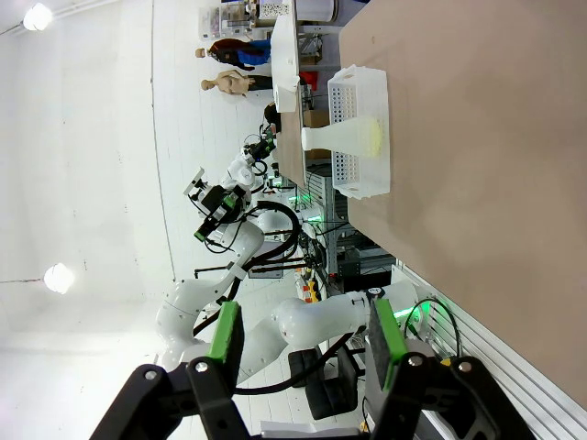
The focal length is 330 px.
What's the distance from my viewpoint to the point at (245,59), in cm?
420.6 cm or so.
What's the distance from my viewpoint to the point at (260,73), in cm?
467.3 cm or so.
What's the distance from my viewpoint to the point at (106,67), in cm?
397.6 cm or so.
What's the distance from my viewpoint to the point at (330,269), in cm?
194.1 cm or so.
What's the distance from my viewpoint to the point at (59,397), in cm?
272.2 cm or so.
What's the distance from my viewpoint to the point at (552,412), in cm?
37.2 cm or so.
